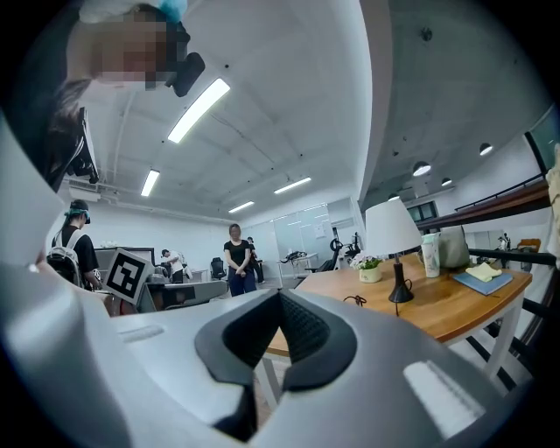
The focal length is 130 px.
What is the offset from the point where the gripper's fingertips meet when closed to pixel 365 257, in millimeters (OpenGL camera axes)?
(457, -123, -506)

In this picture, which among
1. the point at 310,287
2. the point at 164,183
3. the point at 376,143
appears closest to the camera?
the point at 310,287

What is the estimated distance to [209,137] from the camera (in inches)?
99.52

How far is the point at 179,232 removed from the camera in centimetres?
428.2

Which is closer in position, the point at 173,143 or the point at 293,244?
the point at 173,143

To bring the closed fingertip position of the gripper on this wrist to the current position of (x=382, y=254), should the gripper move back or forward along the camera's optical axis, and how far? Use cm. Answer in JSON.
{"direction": "forward", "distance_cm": 23.9}

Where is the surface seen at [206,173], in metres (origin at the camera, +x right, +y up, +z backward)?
(-2.301, 1.588, -3.710)

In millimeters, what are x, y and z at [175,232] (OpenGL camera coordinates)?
(-3826, -300, -4150)

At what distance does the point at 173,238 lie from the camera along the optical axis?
4032 mm

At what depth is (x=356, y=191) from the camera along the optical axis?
12.775 ft

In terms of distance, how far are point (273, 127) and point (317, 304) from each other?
3.443m

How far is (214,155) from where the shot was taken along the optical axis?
3101 mm

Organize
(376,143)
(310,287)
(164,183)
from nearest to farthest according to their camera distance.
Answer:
(310,287) → (376,143) → (164,183)

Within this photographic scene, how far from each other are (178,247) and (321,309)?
5.514 meters

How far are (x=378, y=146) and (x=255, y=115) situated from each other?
7.762 ft

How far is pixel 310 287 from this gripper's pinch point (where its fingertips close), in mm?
829

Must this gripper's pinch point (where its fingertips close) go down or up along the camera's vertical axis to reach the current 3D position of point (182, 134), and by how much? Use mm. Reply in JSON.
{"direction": "up", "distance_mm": 1340}

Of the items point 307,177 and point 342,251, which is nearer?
point 307,177

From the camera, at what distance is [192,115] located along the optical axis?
4.002ft

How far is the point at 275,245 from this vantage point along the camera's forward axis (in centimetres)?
505.8

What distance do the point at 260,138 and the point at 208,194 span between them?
3238mm

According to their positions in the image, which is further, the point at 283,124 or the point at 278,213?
the point at 278,213

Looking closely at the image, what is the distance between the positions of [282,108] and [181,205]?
444.1 cm

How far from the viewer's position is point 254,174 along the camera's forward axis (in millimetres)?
4291

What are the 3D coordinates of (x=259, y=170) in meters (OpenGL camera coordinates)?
(-0.652, 1.769, -4.130)

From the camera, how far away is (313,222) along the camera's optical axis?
14.989 ft

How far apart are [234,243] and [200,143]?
2600 mm
